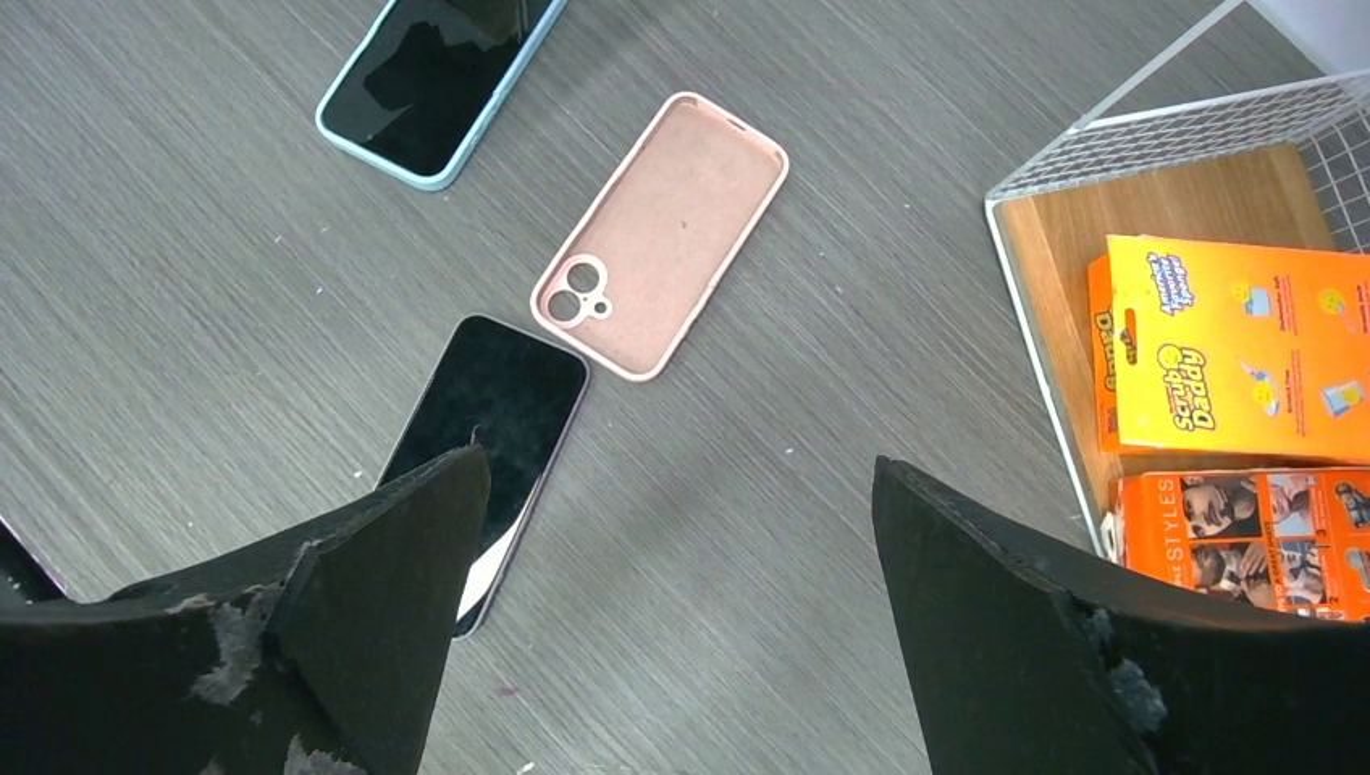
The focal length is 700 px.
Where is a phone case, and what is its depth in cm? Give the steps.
Location: (677, 209)
Edges: (583, 352), (734, 119)
Size in the image = sqrt((734 - 583)^2 + (352 - 119)^2) = 278 px
Real size ≈ 15.3 cm
Depth = focal length * real size / size in the image = 700 * 15.3 / 278 = 38.5 cm
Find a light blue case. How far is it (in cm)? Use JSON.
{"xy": [430, 184], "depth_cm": 35.6}
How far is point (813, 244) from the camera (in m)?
0.378
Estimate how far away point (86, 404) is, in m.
0.329
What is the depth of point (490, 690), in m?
0.325
